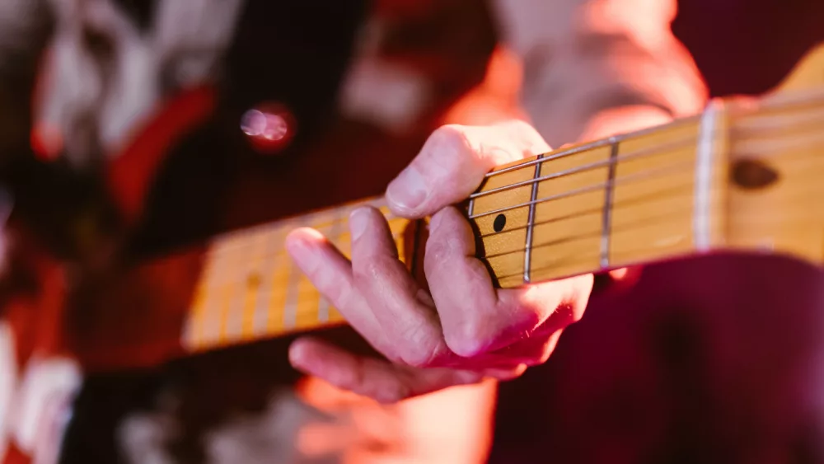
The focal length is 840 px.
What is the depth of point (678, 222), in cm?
27.4
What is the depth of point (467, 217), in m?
0.35
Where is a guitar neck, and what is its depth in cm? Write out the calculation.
Location: (504, 219)
Edges: (195, 302), (714, 174)
Size in pixels = sqrt((714 - 195)^2 + (302 - 174)^2) = 535 px
True size ≈ 20.0 cm
Distance from the camera = focal length * true size / size in pixels = 840 * 20.0 / 535 = 31.4 cm
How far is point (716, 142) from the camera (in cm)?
26.8
